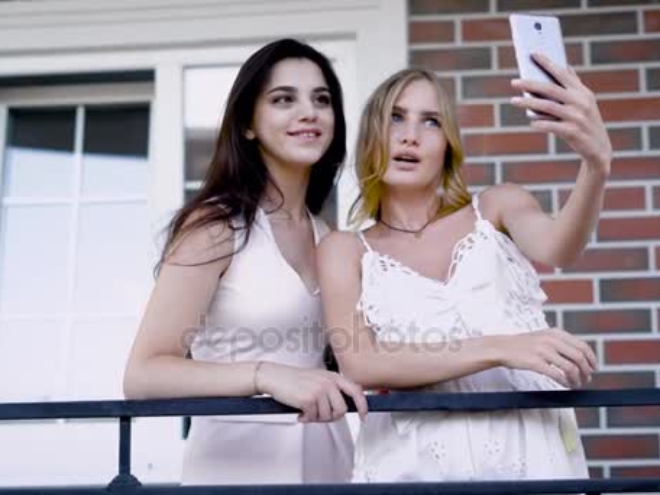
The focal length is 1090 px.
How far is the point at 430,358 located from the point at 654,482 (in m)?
0.36

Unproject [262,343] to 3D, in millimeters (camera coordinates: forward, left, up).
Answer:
(1997, 124, -177)

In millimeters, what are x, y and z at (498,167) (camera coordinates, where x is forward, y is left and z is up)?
(3057, -474, 226)

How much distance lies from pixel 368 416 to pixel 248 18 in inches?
67.7

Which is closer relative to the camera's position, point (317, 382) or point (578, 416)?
point (317, 382)

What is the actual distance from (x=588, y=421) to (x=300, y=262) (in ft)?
4.08

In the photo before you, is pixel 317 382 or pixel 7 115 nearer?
pixel 317 382

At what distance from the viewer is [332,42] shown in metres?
3.18

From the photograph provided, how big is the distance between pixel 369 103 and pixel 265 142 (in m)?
0.24

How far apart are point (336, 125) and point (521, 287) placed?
1.98 ft

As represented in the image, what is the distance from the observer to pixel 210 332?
2000 millimetres

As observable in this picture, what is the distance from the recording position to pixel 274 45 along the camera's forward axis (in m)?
2.12

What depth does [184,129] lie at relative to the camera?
322 centimetres

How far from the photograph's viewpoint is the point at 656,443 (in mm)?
2951

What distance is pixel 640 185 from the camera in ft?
9.97

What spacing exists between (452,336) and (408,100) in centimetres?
47

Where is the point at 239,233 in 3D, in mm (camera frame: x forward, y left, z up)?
(1967, 164, 25)

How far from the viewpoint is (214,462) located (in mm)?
2002

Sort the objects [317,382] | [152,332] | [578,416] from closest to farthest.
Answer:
[317,382]
[152,332]
[578,416]

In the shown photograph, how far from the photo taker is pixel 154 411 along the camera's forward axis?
1499 millimetres

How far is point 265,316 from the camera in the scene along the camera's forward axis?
1973 millimetres

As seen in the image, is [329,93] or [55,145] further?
[55,145]

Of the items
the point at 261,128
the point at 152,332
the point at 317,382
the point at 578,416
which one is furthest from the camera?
the point at 578,416
